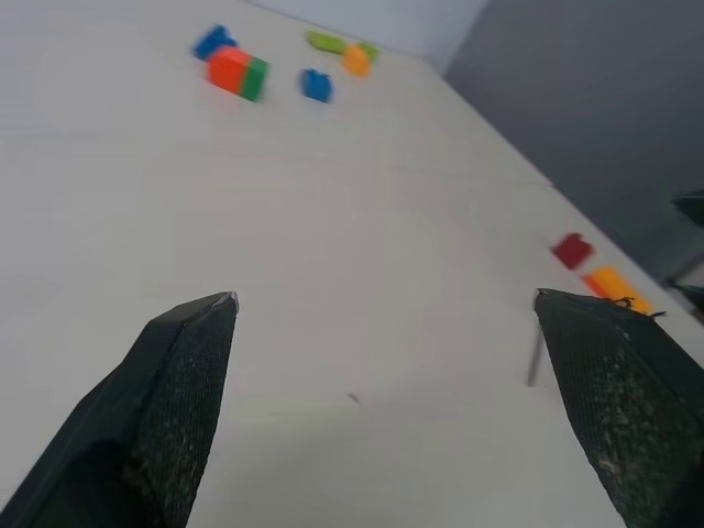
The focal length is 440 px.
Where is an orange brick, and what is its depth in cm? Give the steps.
Pixel: (228, 65)
Opposite edges: (219, 86), (234, 47)
Size in the image = √((234 - 219)² + (86 - 47)²) = 42 px
Real size ≈ 4.0 cm
Distance = focal length · real size / size in the image = 440 · 4.0 / 42 = 41.9 cm
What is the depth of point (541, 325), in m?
0.102
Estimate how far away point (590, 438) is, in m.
0.080
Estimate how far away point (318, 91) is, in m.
0.474
